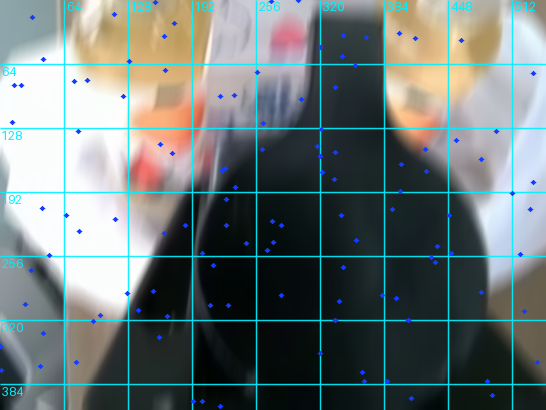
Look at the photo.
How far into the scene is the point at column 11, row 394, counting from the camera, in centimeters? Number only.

67.6

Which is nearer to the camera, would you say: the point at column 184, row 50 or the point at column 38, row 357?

point at column 184, row 50

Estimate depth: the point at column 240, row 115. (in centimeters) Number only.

34.7

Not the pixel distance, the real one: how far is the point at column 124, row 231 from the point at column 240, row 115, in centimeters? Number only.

16.4

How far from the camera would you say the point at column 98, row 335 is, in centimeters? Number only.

25.3

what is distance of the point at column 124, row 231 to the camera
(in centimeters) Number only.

21.4

